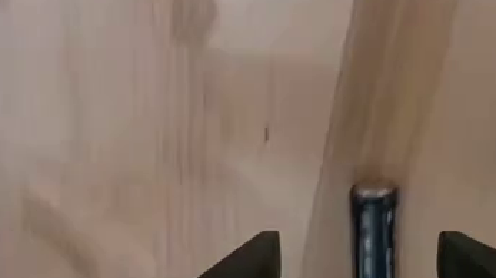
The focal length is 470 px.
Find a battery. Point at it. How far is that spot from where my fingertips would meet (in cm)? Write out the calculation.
Where the fingertips would meet: at (358, 253), depth ≈ 11.0 cm
Battery: at (373, 196), depth ≈ 13.0 cm
Forward = object depth − fingertip depth = 13.0 − 11.0 = 2.0 cm
Right of the fingertips ≈ 0.6 cm
Down from the fingertips ≈ -1.3 cm
Straight-line distance = √(forward² + right² + down²) = √(2.0² + 0.6² + (-1.3)²) = 2.5 cm
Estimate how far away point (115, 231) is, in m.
0.15
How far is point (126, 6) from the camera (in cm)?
12.5
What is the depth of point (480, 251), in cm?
9.2
